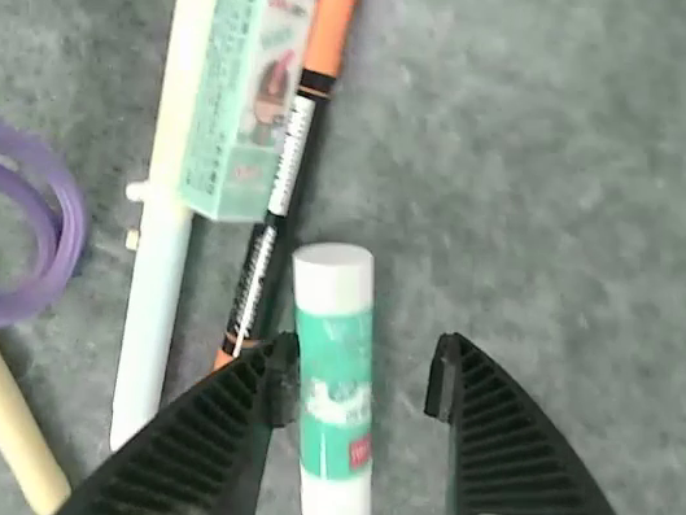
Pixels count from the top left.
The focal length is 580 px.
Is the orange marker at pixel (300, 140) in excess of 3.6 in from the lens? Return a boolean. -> true
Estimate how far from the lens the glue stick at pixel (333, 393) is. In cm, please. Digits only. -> 15.1
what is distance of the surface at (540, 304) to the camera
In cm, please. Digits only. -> 16.3
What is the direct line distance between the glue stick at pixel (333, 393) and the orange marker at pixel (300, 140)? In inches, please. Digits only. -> 2.6
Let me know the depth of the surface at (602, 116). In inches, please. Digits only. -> 6.0
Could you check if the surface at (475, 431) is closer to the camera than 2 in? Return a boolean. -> false
